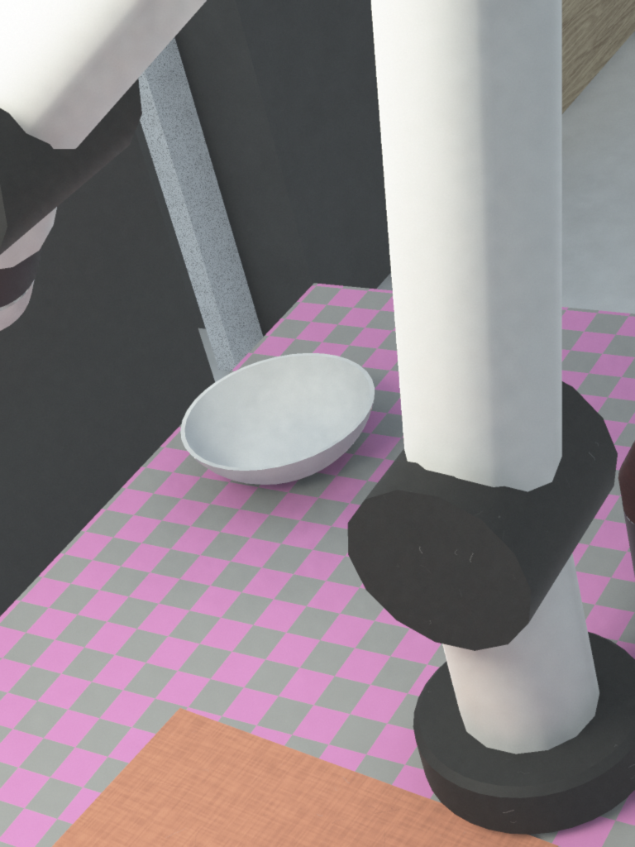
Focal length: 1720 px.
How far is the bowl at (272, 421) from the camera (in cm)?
117.9
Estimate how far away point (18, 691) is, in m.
1.065
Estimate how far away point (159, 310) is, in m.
1.477
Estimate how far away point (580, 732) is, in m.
0.879
